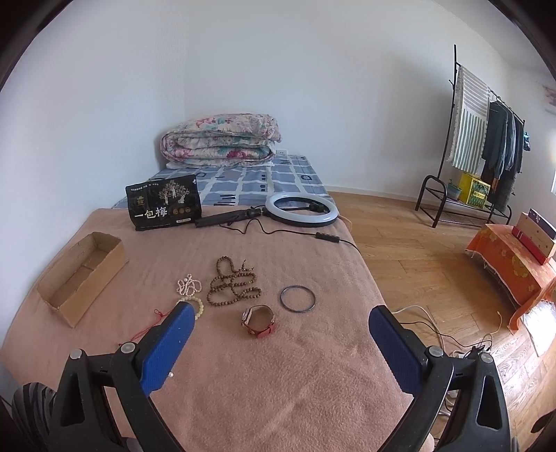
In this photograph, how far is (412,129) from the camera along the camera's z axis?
4.890 feet

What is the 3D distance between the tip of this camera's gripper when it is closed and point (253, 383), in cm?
22.7

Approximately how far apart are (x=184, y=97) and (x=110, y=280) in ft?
5.33

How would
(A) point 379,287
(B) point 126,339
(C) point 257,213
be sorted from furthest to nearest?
(A) point 379,287, (C) point 257,213, (B) point 126,339

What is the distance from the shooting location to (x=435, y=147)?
1545 mm

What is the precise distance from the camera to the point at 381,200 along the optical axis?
71.50 inches

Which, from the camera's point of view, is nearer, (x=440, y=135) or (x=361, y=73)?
(x=361, y=73)

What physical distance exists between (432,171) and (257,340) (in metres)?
2.27

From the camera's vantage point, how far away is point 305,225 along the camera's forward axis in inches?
25.51

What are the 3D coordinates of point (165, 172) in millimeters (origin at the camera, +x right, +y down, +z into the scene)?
(-721, -432, 1161)

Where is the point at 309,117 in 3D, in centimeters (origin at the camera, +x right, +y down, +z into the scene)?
(24.1, -99.4, 150.2)

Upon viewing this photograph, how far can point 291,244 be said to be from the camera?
22.52 inches

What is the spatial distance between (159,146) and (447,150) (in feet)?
7.65

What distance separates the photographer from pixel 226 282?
438 mm

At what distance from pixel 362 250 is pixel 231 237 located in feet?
2.72

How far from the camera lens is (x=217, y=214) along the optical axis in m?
0.63

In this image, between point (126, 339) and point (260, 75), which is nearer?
point (126, 339)

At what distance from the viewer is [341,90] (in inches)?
53.61

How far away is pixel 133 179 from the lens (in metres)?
0.93

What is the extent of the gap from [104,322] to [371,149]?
201.8 centimetres

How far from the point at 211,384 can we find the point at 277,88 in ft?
5.87

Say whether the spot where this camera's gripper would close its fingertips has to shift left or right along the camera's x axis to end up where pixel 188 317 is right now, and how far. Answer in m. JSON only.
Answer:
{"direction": "left", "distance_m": 0.050}

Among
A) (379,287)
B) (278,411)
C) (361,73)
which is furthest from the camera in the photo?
(361,73)

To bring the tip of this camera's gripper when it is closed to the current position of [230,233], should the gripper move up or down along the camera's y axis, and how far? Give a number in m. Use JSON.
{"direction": "up", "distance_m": 0.058}

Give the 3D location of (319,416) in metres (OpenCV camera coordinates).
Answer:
(0.057, 0.249, 0.225)

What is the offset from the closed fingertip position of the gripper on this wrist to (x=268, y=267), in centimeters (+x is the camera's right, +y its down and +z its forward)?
(-2.8, 2.2, 36.1)
